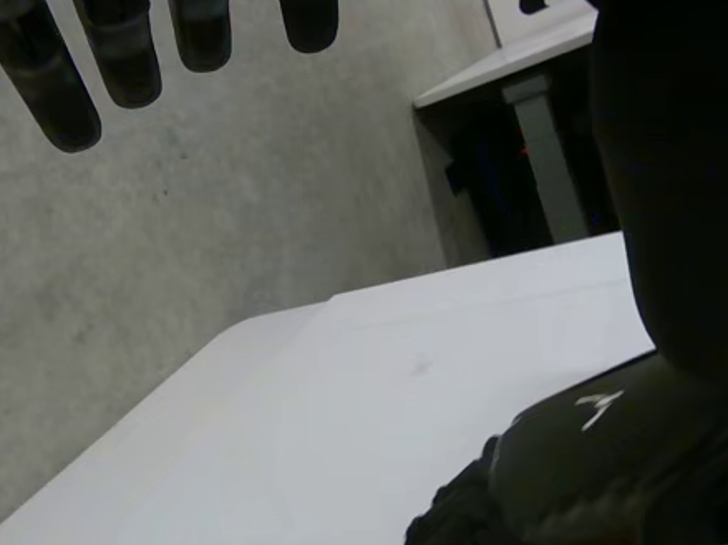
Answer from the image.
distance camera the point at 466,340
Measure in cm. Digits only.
58.0
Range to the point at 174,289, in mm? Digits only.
868
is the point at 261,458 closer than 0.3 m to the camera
no
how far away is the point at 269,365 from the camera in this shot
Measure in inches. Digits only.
28.0
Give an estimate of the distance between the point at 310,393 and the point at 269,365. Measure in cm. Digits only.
12.6
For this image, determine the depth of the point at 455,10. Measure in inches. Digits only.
88.1
